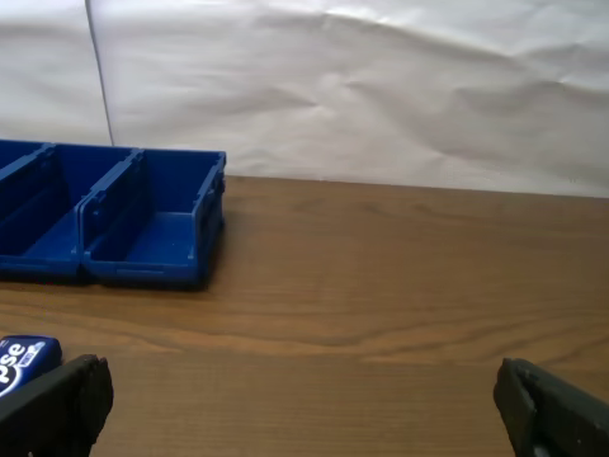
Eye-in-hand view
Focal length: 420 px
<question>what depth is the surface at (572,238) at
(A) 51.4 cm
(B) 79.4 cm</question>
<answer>A</answer>
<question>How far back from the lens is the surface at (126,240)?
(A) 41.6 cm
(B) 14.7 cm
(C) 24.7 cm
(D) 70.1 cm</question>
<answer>A</answer>
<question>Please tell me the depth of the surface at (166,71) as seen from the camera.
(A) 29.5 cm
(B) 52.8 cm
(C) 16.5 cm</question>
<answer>B</answer>
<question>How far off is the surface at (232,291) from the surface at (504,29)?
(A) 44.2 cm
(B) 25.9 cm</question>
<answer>A</answer>
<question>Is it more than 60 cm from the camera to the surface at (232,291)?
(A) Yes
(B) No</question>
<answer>B</answer>
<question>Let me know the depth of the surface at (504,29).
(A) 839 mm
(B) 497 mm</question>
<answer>B</answer>
